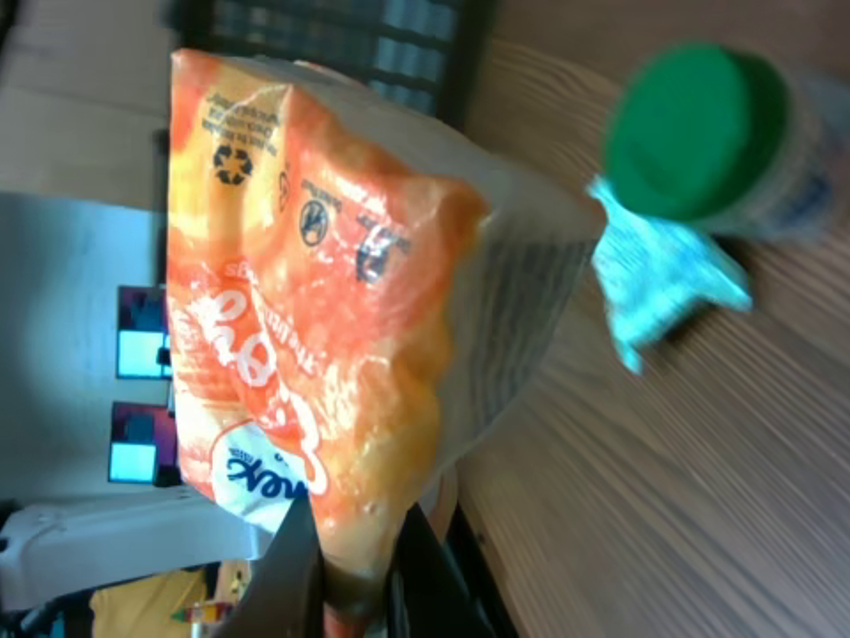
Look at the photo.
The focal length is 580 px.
Q1. Can you estimate how wide the round green cap at (695, 135) actually is? Use mm.
A1. about 63 mm

